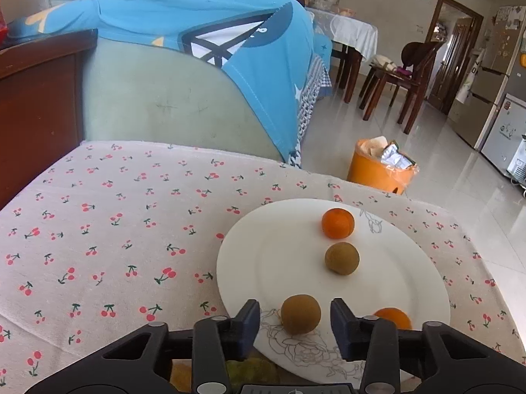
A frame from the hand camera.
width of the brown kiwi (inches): 1.0
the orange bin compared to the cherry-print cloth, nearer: cherry-print cloth
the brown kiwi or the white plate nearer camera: brown kiwi
